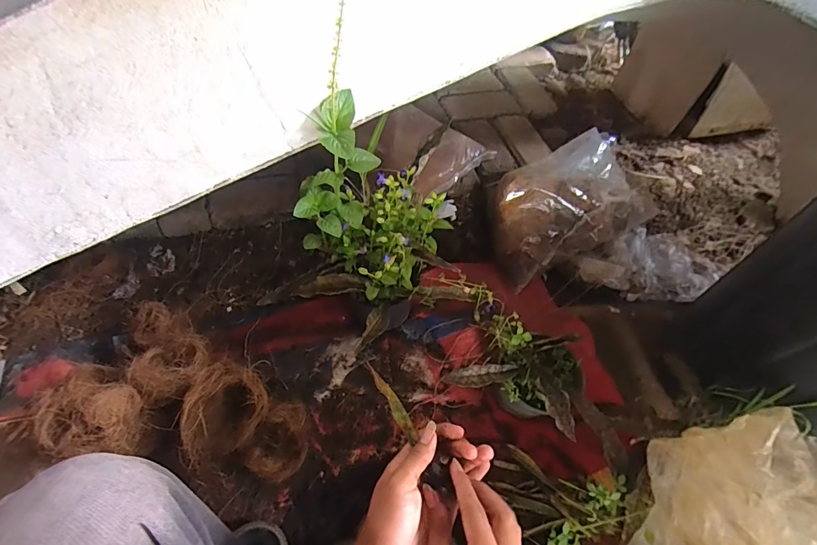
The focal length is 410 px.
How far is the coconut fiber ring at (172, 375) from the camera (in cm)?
61.6
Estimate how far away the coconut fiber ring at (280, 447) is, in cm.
63.4
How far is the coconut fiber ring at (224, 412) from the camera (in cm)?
56.7
